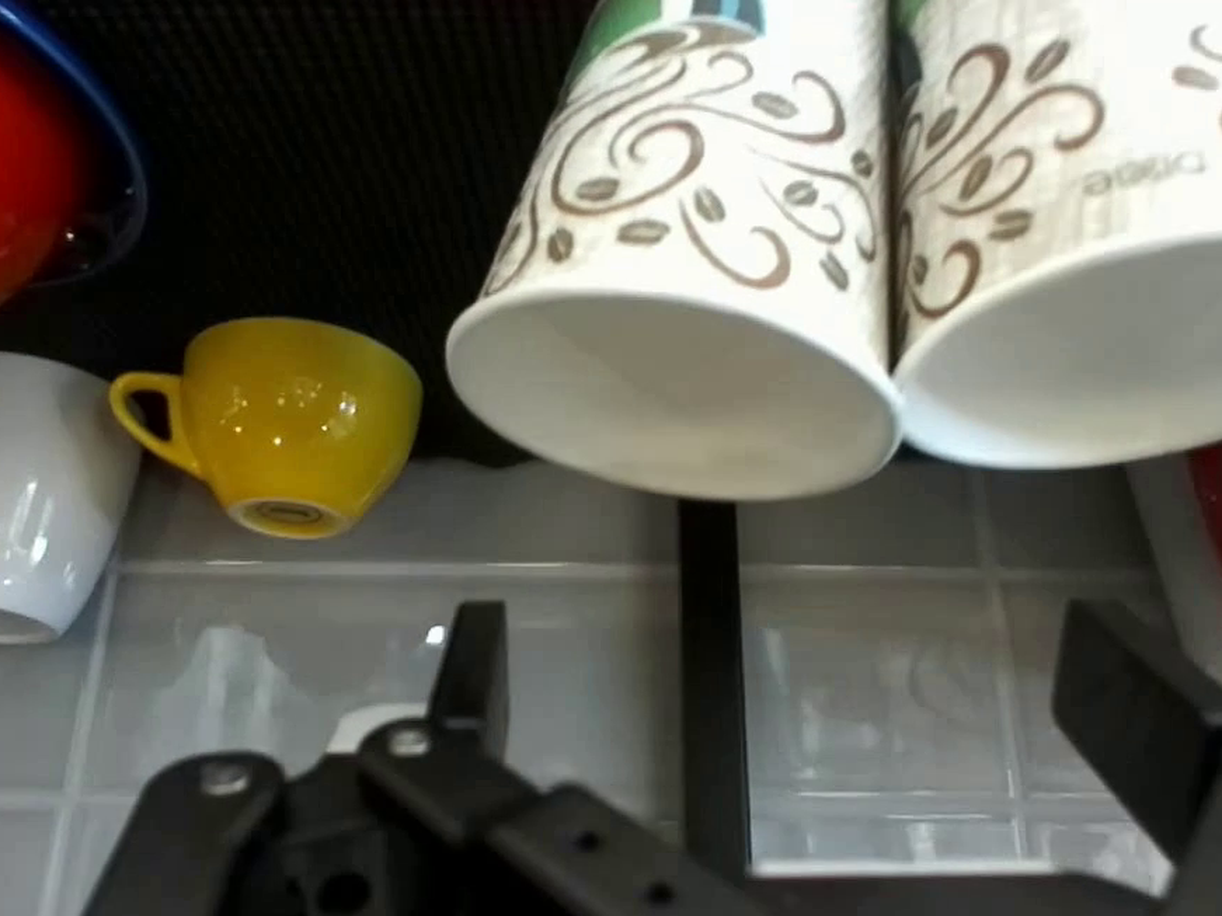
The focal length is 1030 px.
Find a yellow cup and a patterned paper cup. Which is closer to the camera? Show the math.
Yellow cup: at (300, 422), depth ≈ 38.0 cm
Patterned paper cup: at (686, 212), depth ≈ 16.6 cm
Comparison: 16.6 < 38.0
Closer: patterned paper cup
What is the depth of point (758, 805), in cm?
43.8
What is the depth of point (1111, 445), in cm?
21.4
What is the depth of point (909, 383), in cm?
18.4
